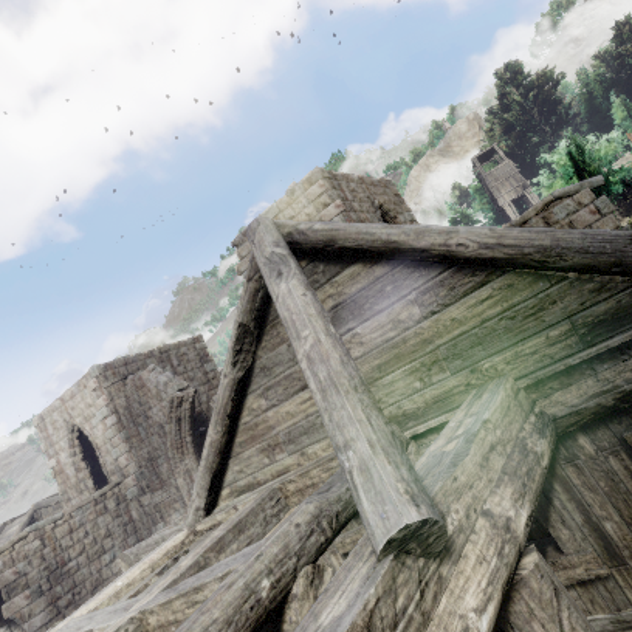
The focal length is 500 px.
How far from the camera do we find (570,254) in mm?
4769

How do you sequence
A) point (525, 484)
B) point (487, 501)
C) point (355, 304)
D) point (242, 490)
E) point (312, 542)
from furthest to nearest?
point (242, 490)
point (355, 304)
point (312, 542)
point (525, 484)
point (487, 501)

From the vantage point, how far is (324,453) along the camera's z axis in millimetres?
7321

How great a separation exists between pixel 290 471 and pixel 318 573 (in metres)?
3.17

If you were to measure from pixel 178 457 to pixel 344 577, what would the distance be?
1808cm

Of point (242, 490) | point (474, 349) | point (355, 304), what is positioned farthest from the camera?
point (242, 490)

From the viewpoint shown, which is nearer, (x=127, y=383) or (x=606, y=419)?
(x=606, y=419)

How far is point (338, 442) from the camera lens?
3.62 metres

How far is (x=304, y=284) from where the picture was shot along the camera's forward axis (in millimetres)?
5179

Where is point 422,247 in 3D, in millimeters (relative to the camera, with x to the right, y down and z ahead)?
(1221, -811, 5581)

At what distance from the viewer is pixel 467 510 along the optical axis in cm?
372

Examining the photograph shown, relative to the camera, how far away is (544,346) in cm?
526

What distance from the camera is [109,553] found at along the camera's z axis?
20.2m

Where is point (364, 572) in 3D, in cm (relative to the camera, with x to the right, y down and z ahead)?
(28, 142, 305)

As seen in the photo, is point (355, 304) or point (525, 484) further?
point (355, 304)

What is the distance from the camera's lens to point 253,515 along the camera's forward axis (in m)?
7.29

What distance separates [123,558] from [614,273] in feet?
33.1

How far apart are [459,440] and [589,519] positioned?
2597mm

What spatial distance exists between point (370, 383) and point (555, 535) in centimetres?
267

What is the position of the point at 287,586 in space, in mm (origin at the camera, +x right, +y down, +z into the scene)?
(-222, 2163, 4434)

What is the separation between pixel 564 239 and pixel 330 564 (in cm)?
570

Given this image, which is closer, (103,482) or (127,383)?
(127,383)

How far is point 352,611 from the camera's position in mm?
2745
